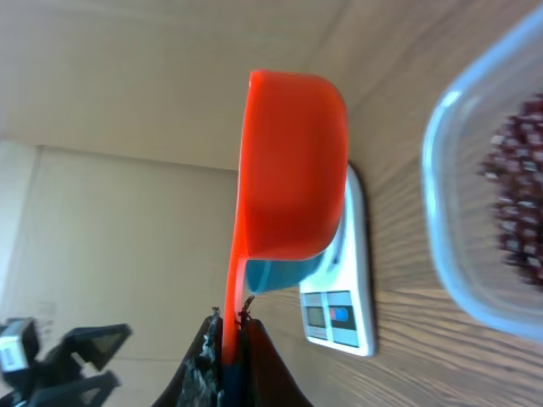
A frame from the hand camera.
How far into the scene is point x=437, y=239, counting from the camera? Reply in plain English. Point x=437, y=239 is at a depth of 185 mm.
Could you estimate how much farther point x=253, y=311 is from the camera than point x=369, y=279? Reply in plain English. The distance from the camera to point x=253, y=311 minus the distance to point x=369, y=279 comes out to 485 mm.
Between point x=347, y=71 and point x=542, y=377, what's the distance? Reply in plain English. The direct distance between point x=347, y=71 and point x=542, y=377 works out to 375 mm.
Tell me the distance from the viewpoint to point x=285, y=24. Reply in plain English. Along the camera's viewing axis, point x=285, y=24 is 541 mm out.
